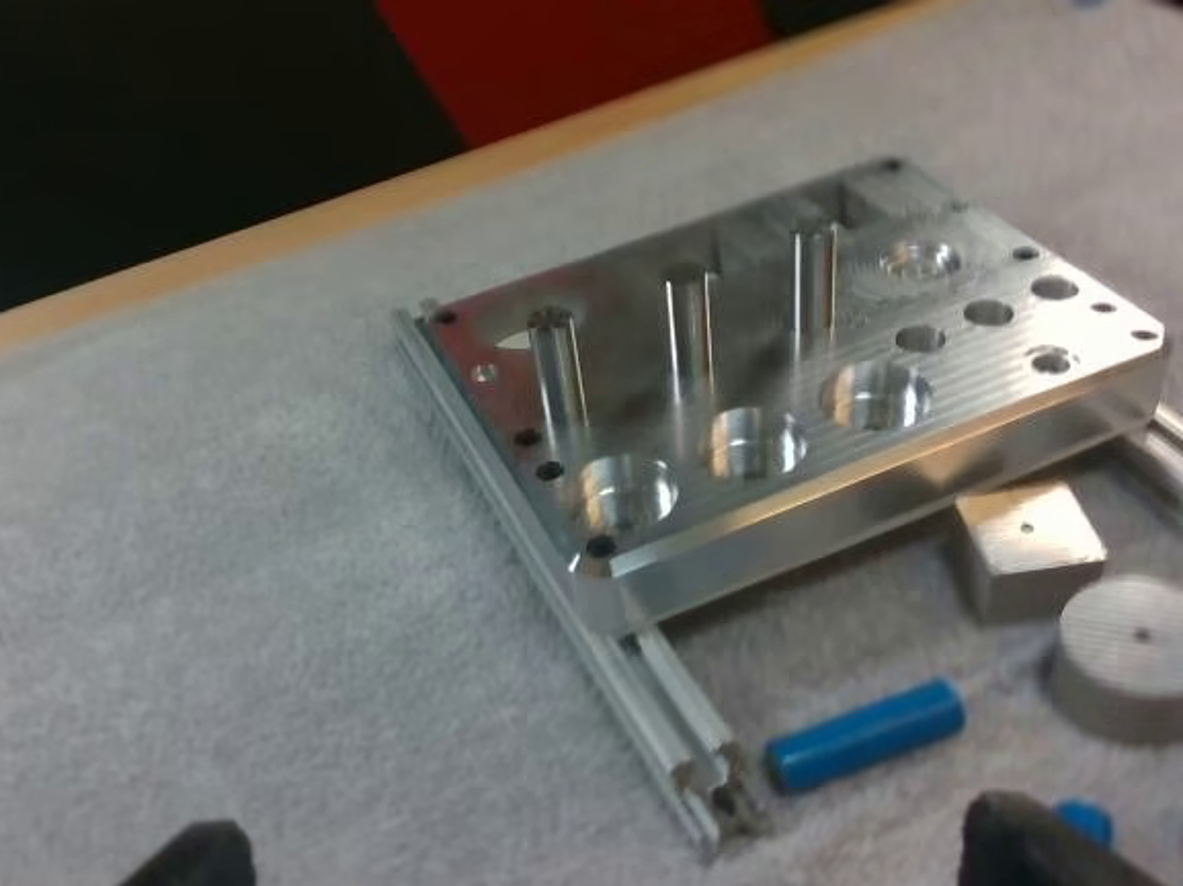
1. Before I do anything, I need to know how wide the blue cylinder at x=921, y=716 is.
1.7 centimeters
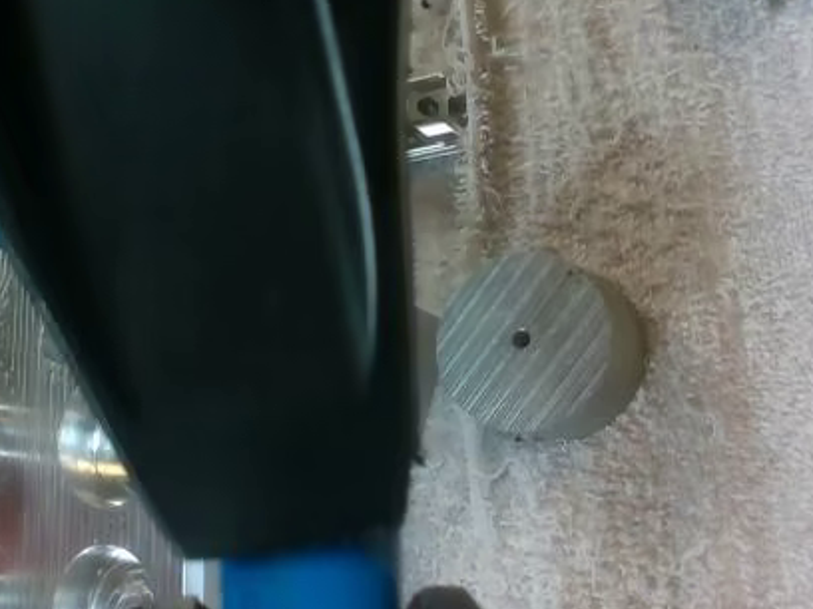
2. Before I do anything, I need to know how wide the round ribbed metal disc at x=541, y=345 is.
5.3 centimeters
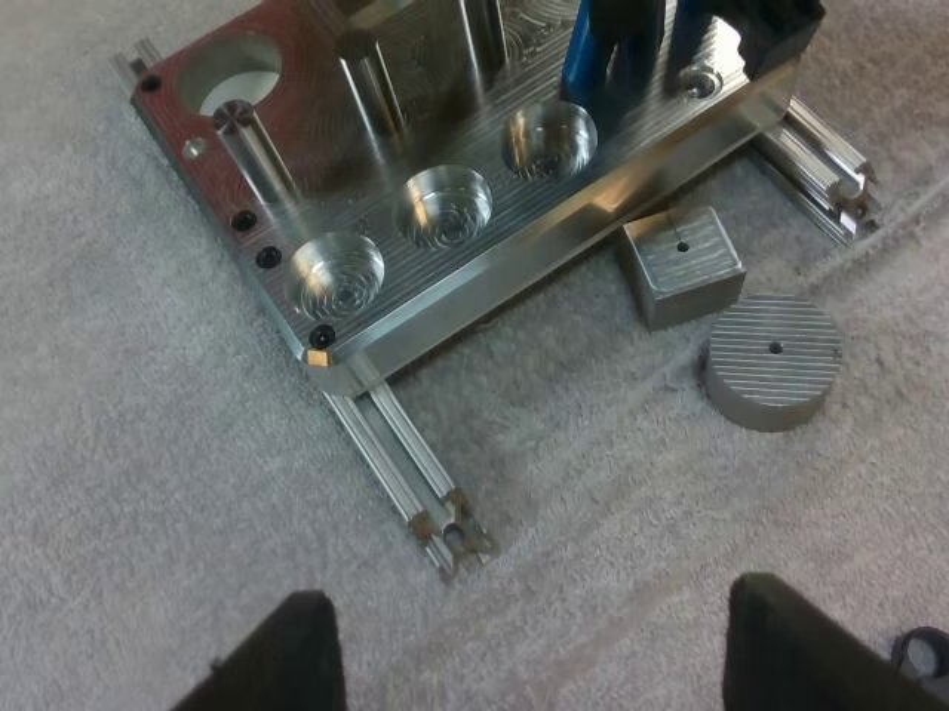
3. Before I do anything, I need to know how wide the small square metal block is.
4.4 centimeters
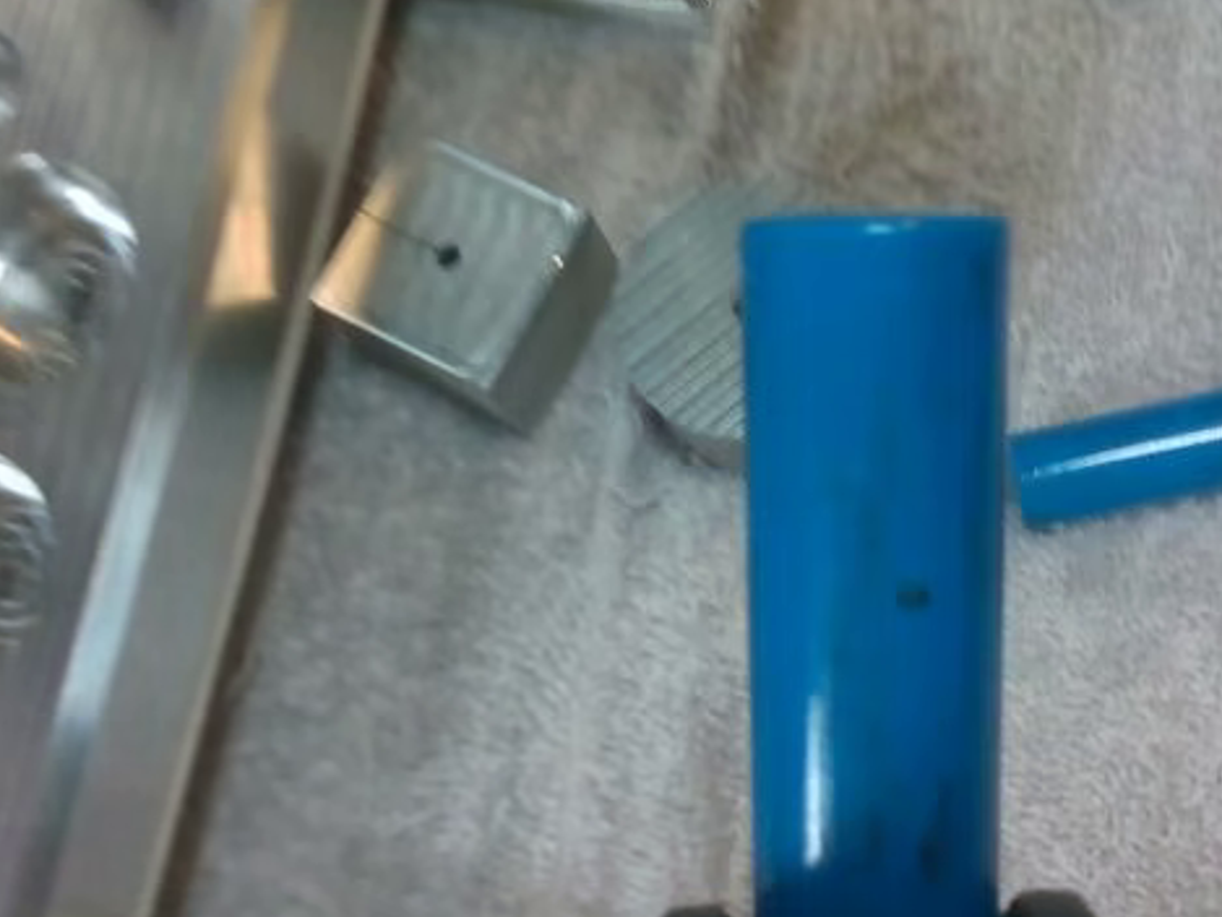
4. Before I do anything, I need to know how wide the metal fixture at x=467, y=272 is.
4.8 centimeters
